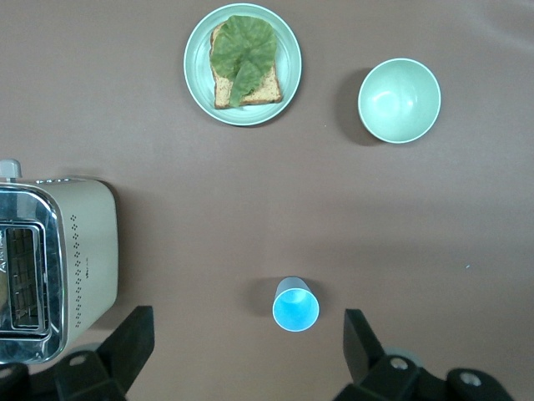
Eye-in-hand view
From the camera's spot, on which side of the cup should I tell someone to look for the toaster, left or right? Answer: Left
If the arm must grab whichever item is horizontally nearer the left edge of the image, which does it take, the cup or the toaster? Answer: The toaster
